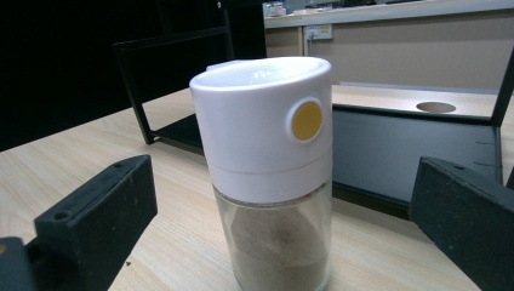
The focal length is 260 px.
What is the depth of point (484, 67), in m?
1.195
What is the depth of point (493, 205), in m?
0.063
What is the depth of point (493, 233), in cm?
6.4
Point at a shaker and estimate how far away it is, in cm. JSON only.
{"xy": [263, 98], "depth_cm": 9.0}
